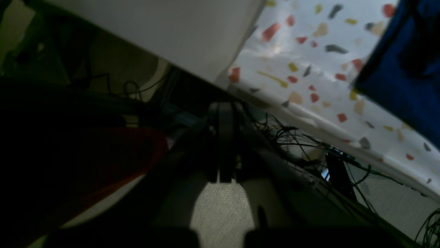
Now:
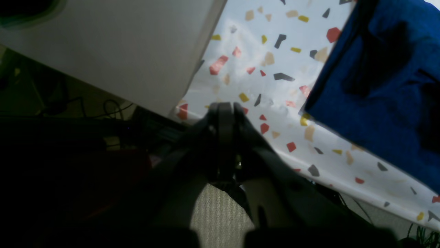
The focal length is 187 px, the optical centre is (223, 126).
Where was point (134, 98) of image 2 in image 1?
[181, 62]
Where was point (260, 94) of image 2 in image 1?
[310, 65]
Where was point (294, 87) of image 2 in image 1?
[346, 60]
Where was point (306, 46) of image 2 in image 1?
[363, 18]
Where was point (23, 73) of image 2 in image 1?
[47, 49]
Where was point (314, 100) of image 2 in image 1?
[366, 76]
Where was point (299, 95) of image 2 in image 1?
[352, 69]
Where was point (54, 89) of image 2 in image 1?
[78, 67]
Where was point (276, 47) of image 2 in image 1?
[331, 17]
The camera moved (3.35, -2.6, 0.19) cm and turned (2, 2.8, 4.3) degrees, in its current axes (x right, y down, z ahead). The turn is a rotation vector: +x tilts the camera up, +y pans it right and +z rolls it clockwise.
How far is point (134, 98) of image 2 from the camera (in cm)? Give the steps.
Same point in image 1: (181, 62)
Lens distortion: small
Without the rotation = (181, 62) rotated by (-2, -2.8, -4.3) degrees = (167, 72)
Disparity in x = 167 - 134 = 33 px
Pixels from centre = 167 - 223 = -56 px
Depth = (focal length * move right - pixels from centre * move ahead) / disparity = (187 * 3.35 - (-56) * 0.19) / 33 = (626.45 - (-10.64)) / 33 = 637.09 / 33 = 19.3 cm
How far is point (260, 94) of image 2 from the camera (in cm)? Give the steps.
Same point in image 1: (310, 65)
Lens distortion: small
Without the rotation = (310, 65) rotated by (-2, -2.8, -4.3) degrees = (294, 68)
Disparity in x = 294 - 260 = 34 px
Pixels from centre = 294 - 223 = 71 px
Depth = (focal length * move right - pixels from centre * move ahead) / disparity = (187 * 3.35 - 71 * 0.19) / 34 = (626.45 - 13.49) / 34 = 612.96 / 34 = 18.0 cm
